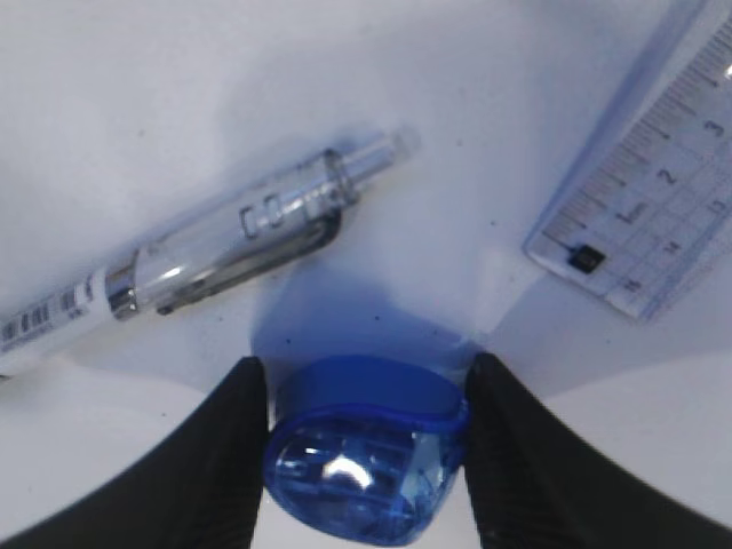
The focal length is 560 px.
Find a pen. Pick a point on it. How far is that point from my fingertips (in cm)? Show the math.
Where the fingertips would meet: at (363, 370), depth ≈ 12.1 cm
Pen: at (283, 217), depth ≈ 9.7 cm
Ahead = object depth - fingertip depth = 9.7 - 12.1 = -2.4 cm
Right of the fingertips ≈ -1.4 cm
Down from the fingertips ≈ -3.1 cm
Total distance = sqrt(ahead^2 + right^2 + down^2) = sqrt((-2.4)^2 + (-1.4)^2 + (-3.1)^2) = 4.2 cm
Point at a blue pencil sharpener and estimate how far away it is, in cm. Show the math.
Location: (364, 454)
Edges: (273, 430), (457, 467)
Apparent span = sqrt((457 - 273)^2 + (467 - 430)^2) = 188 px
True span ≈ 3.6 cm
Distance from the camera = focal length * true span / apparent span = 560 * 3.6 / 188 = 10.7 cm
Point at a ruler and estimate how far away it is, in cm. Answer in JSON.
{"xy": [636, 229], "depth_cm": 10.1}
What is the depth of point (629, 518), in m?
0.06
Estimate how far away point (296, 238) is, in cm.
10.1
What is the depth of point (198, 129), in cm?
10.1
